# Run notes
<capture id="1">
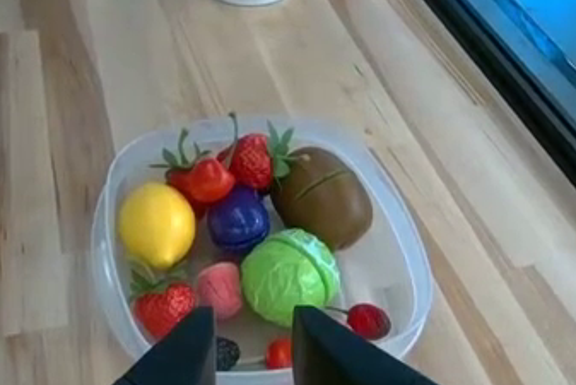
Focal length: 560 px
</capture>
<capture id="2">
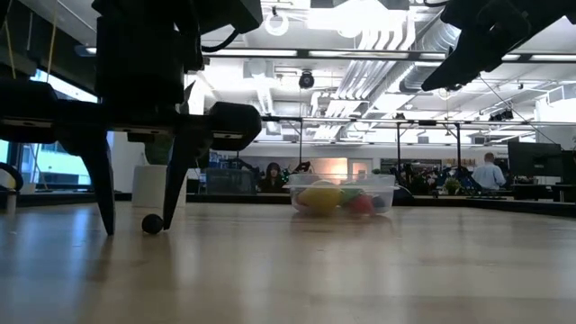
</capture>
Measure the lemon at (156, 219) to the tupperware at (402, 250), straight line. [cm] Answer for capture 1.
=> Estimated: 16.3 cm.
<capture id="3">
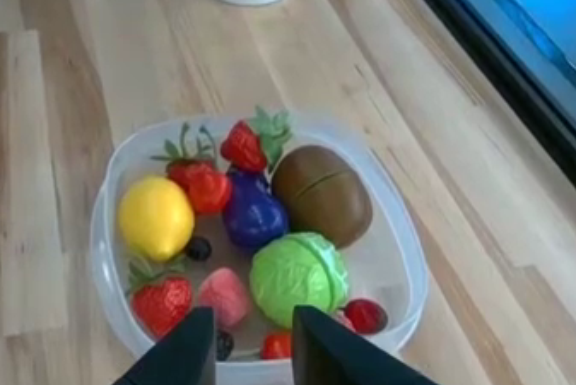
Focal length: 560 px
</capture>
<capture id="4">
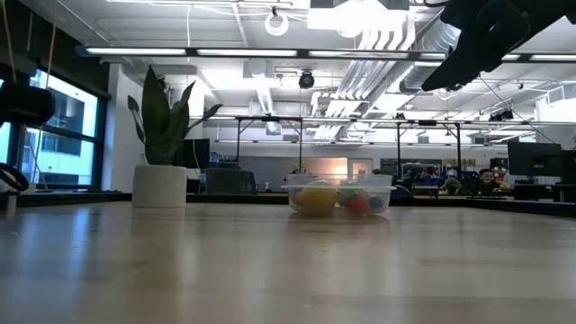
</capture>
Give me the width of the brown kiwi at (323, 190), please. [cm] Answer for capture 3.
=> I'd put it at 4.5 cm.
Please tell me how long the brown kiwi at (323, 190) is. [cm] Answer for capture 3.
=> That's around 6.4 cm.
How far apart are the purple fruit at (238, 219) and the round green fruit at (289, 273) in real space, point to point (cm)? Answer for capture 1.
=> Approximately 4.5 cm.
